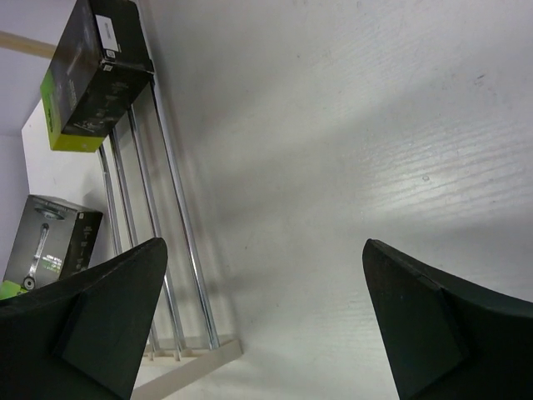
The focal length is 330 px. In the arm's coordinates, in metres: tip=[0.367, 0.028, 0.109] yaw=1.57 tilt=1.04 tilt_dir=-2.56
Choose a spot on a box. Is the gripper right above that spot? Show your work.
Box: pixel (101, 68)
Going straight down, the gripper lands at: (363, 220)
Error right in the picture ≈ -0.228 m
Error up in the picture ≈ 0.132 m
Picture right, in the arm's axes = (cos(yaw), sin(yaw)) = (cos(1.57), sin(1.57)) = (0.001, 1.000)
Picture up, in the arm's axes = (-sin(yaw), cos(yaw)) = (-1.000, 0.001)
Move = error right · picture right + error up · picture up = -0.228 · (0.001, 1.000) + 0.132 · (-1.000, 0.001) = (-0.132, -0.228) m
Target = tip + move = (0.367, 0.028) + (-0.132, -0.228) = (0.235, -0.200) m
Distance to move = √((-0.132)² + (-0.228)²) = 0.263 m
Lined up (within 0.02 m)? 0.263 ≥ 0.02, so no
